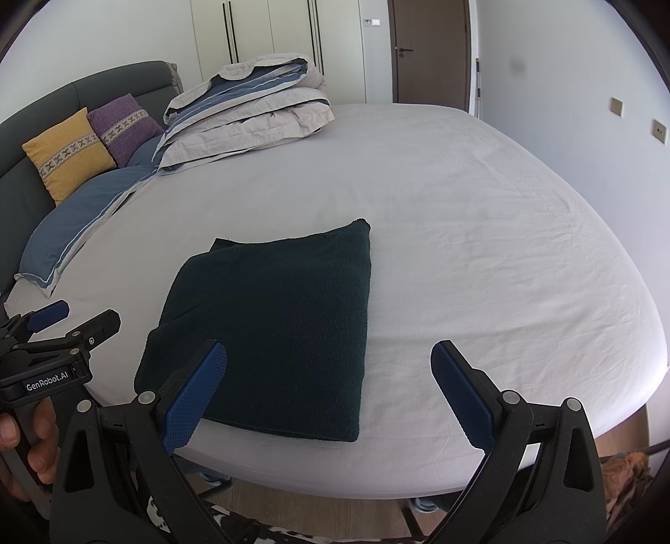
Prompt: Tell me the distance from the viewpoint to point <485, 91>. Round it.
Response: Point <485, 91> sits about 179 cm away.

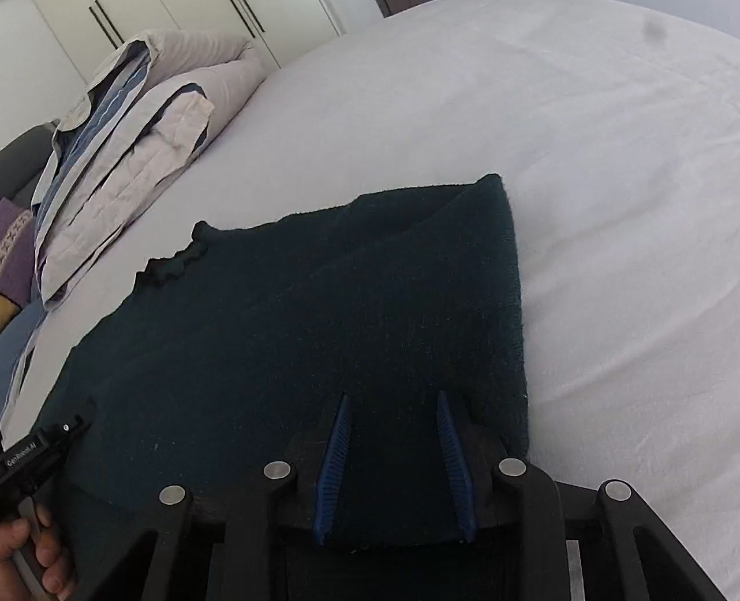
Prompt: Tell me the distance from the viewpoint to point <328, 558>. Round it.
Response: Point <328, 558> sits about 10 cm away.

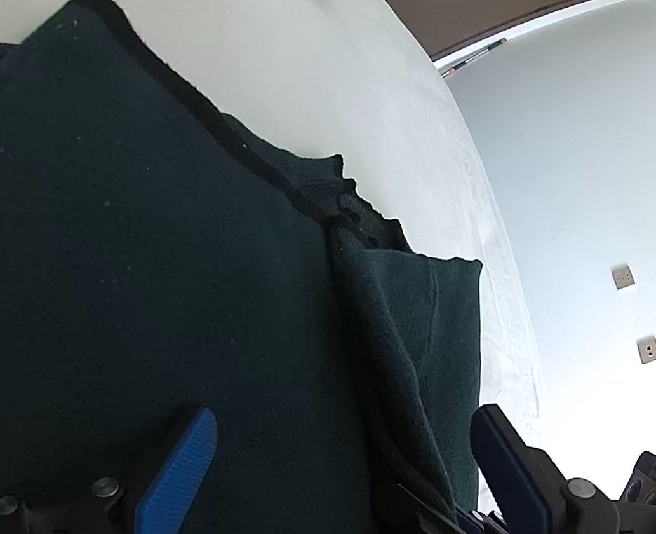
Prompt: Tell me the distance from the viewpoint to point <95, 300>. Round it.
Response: Point <95, 300> sits about 10 cm away.

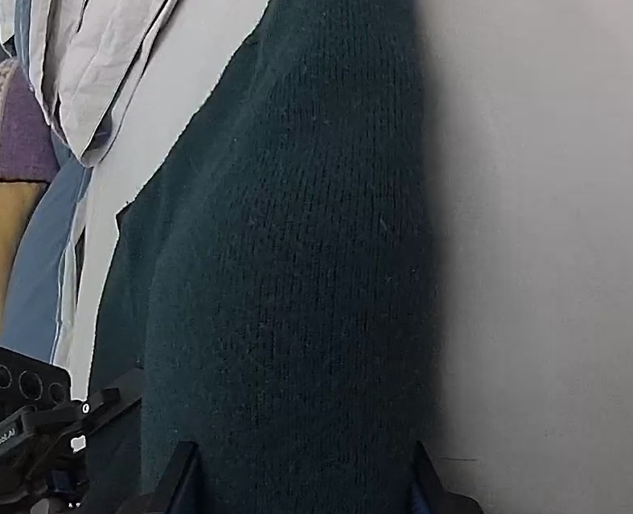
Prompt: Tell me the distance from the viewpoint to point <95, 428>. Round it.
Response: Point <95, 428> sits about 27 cm away.

